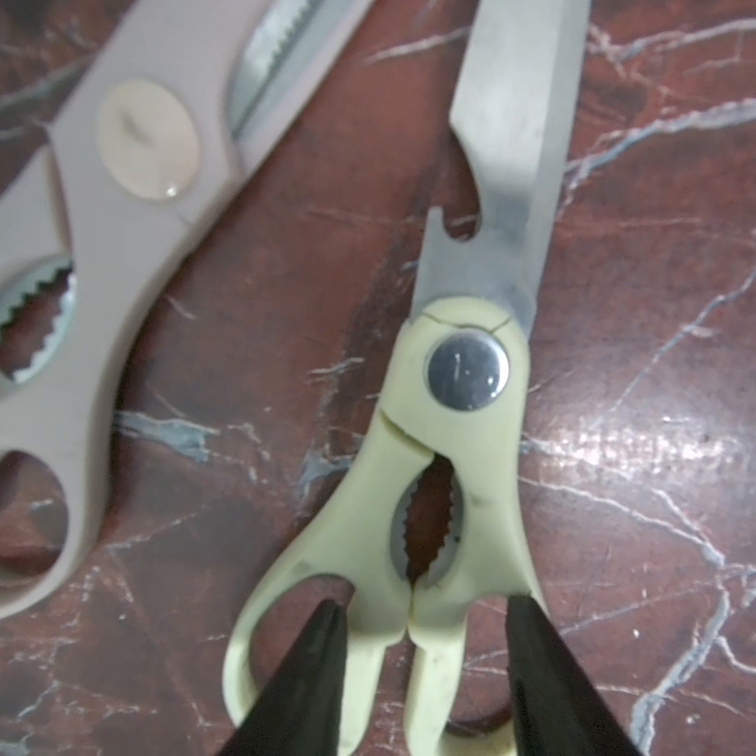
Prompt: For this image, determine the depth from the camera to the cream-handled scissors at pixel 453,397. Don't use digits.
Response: Three inches.

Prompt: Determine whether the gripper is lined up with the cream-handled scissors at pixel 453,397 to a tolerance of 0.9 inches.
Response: No.

